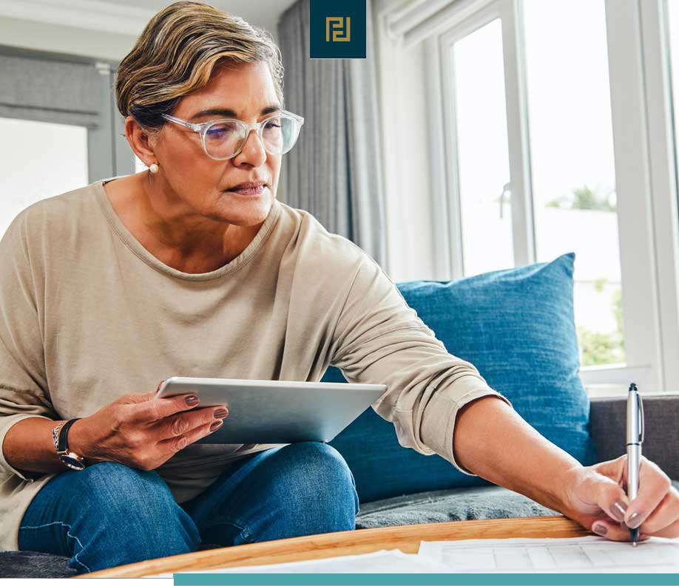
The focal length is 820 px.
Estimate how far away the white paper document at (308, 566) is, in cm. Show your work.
Edge pixels: (197, 572), (445, 572)
Actual span ≈ 18.0 cm
Span in the image = 445 - 197 = 248 px
Distance = focal length · actual span / span in the image = 820 · 18.0 / 248 = 59.5 cm
